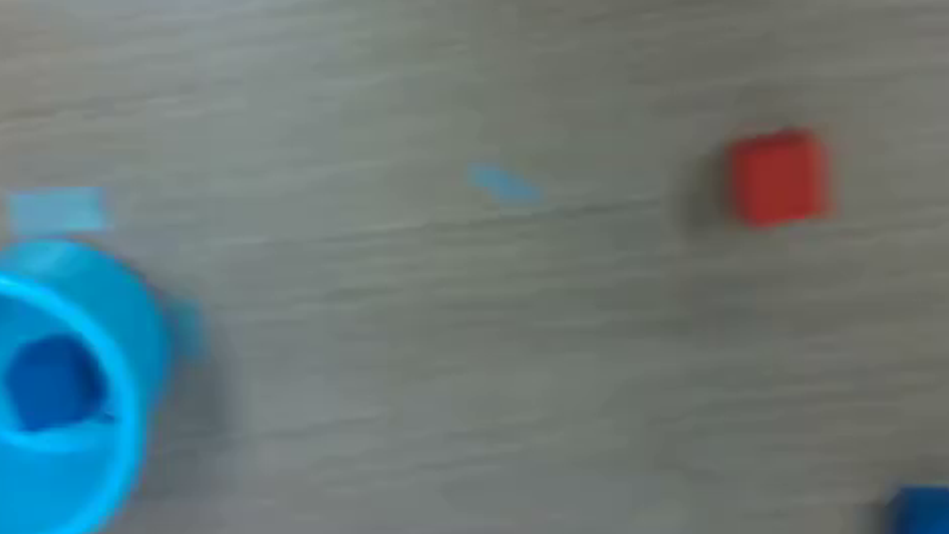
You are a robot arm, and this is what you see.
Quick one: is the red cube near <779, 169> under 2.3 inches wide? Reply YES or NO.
YES
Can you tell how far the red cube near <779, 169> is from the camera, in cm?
around 40.2 centimetres
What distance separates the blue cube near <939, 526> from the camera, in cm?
around 43.5 centimetres
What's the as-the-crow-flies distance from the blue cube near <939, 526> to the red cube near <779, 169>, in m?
around 0.144 metres
